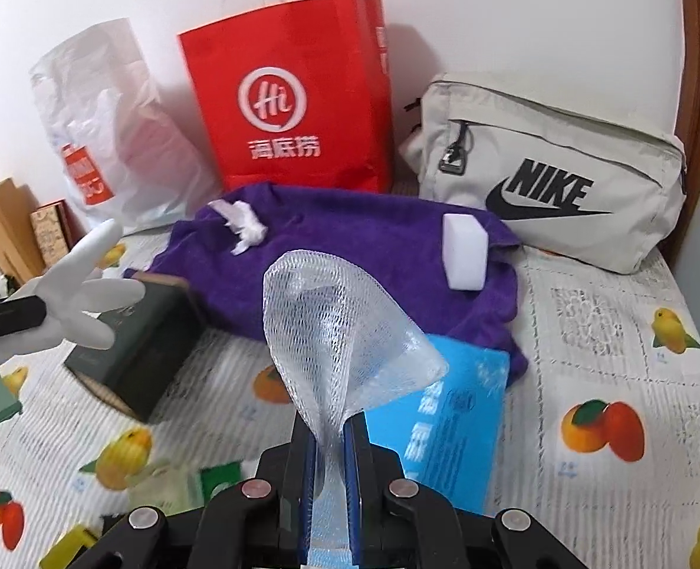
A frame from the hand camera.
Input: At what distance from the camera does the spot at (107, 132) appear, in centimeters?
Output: 35.8 cm
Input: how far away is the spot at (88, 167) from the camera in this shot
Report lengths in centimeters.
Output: 38.5 cm
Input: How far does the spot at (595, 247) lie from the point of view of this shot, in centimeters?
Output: 34.1 cm
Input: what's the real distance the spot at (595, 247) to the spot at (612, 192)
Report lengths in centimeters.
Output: 6.7 cm
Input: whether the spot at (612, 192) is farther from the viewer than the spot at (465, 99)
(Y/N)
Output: N
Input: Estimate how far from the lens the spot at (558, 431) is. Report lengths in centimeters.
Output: 22.3 cm
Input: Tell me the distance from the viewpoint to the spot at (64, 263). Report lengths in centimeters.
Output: 16.5 cm
